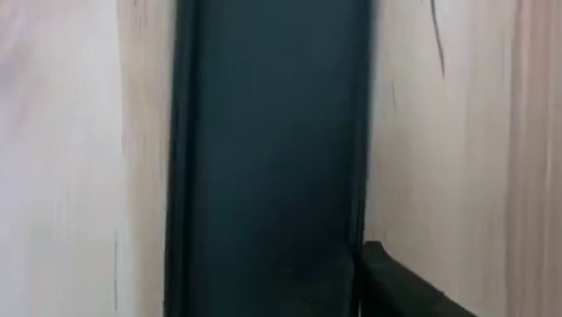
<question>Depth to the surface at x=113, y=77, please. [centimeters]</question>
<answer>From the lens, the surface at x=113, y=77 is about 9.8 cm away.</answer>
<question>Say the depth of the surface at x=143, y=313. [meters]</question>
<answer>The camera is separated from the surface at x=143, y=313 by 0.100 m.</answer>
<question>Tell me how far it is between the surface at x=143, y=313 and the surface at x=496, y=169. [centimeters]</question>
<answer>The actual distance between the surface at x=143, y=313 and the surface at x=496, y=169 is close to 9.1 cm.</answer>
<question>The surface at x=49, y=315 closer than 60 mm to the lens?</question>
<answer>No.</answer>
